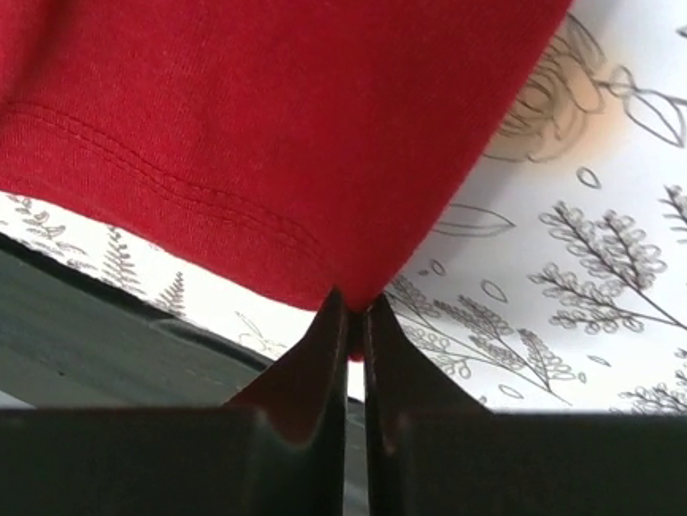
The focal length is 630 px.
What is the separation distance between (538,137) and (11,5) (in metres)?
0.10

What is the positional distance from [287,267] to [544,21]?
0.08 m

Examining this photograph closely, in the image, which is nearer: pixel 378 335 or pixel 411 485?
pixel 411 485

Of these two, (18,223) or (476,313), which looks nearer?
(476,313)

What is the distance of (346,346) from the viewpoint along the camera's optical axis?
107 millimetres

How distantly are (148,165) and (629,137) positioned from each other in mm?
96

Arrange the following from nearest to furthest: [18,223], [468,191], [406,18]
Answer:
1. [406,18]
2. [468,191]
3. [18,223]

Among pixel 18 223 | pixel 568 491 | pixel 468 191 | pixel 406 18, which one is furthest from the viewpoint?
pixel 18 223

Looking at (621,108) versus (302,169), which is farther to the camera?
(302,169)

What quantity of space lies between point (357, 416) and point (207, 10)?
0.240 feet

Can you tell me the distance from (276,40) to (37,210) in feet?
0.35

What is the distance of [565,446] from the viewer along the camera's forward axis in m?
0.03

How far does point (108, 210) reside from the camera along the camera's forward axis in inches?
5.84

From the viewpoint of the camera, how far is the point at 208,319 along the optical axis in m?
0.19

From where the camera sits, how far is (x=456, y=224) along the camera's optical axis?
12.6 cm

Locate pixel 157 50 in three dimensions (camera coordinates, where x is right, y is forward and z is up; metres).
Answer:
(-0.035, 0.117, 0.039)

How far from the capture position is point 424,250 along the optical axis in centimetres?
13.4

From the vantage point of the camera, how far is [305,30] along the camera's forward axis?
0.340 feet

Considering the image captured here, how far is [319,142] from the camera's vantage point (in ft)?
0.39

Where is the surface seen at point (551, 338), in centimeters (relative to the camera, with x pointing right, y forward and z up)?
(4.7, 14.0, -1.8)

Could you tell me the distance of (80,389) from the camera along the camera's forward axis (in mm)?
267

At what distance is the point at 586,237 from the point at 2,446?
0.343ft

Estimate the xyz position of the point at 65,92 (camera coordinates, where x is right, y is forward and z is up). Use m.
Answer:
(-0.058, 0.129, 0.034)
